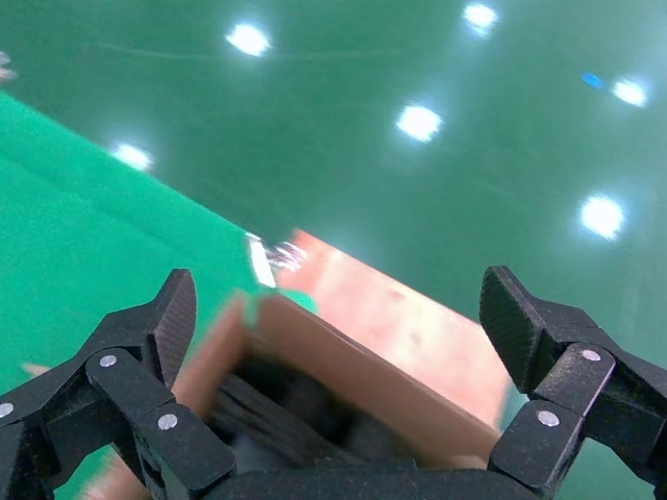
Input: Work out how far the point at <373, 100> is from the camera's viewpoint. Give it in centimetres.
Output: approx. 66.7 cm
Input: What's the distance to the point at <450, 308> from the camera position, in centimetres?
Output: approx. 57.3 cm
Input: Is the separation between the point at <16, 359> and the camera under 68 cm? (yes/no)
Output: yes
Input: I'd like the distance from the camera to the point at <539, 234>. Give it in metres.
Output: approx. 0.630 m
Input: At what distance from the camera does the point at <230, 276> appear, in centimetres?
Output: approx. 54.5 cm
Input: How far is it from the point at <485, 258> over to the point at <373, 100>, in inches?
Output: approx. 10.9 in
